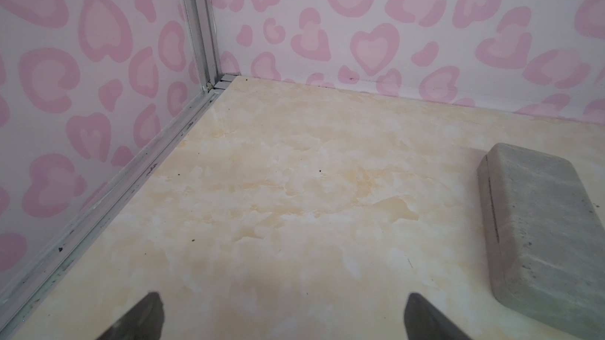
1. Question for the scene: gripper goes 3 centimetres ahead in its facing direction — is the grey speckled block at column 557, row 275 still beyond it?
yes
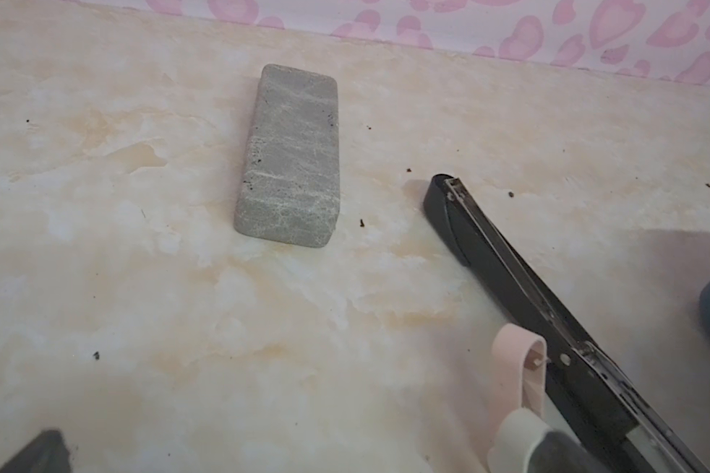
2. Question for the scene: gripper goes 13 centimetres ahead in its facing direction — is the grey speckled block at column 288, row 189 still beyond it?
yes
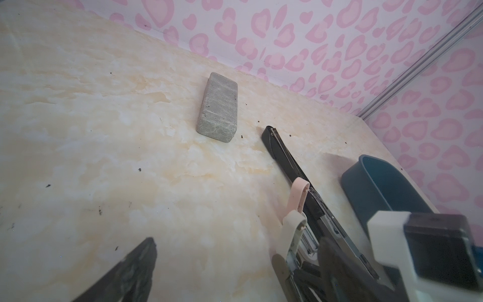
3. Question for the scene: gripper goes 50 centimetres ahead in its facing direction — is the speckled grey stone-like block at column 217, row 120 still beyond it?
no
